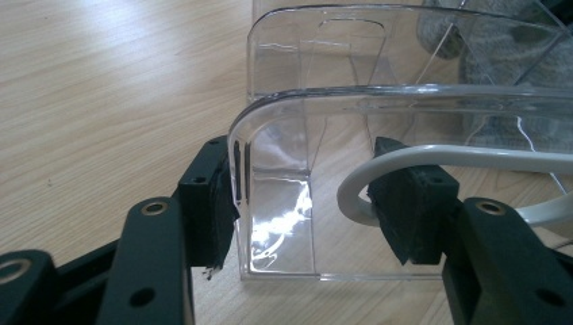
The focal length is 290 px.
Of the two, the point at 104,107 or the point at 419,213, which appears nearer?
the point at 419,213

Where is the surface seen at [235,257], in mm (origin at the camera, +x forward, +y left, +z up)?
(184, 32, -60)

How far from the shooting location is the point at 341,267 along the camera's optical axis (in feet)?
0.610

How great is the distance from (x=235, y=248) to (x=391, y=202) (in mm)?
120

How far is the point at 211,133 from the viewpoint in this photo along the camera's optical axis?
23.9cm

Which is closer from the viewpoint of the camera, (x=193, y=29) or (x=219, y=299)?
(x=219, y=299)

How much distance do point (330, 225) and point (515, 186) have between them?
6.21 inches

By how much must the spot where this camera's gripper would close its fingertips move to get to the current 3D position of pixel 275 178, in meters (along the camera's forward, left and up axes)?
(0.112, 0.013, -0.016)

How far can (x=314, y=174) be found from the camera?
0.733ft

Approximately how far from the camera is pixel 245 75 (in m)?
0.283

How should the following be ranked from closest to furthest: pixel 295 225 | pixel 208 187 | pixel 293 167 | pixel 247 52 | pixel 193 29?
pixel 208 187, pixel 295 225, pixel 293 167, pixel 247 52, pixel 193 29

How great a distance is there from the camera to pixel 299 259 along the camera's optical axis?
187 millimetres

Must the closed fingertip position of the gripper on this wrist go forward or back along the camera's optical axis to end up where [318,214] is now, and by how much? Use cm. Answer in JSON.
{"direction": "forward", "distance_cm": 9.8}

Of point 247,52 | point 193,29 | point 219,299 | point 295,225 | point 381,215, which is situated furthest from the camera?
point 193,29

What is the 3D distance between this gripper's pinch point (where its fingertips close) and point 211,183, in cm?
3.9

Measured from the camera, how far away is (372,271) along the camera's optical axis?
0.186 meters

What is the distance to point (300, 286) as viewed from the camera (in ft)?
0.581

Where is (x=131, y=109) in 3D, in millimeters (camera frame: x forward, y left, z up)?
(246, 131, 45)

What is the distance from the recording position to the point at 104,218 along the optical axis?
0.191 m

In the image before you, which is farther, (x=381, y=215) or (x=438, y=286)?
(x=438, y=286)

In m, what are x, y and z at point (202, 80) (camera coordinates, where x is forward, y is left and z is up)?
(0.273, 0.079, 0.076)

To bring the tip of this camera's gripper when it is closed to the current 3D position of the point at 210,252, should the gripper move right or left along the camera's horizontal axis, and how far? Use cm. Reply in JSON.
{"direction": "left", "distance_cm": 2.6}

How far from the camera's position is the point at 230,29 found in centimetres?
32.5

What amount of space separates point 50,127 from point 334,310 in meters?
0.248

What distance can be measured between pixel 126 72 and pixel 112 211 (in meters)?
0.144

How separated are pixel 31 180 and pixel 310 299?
0.673 ft

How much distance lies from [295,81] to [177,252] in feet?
0.796
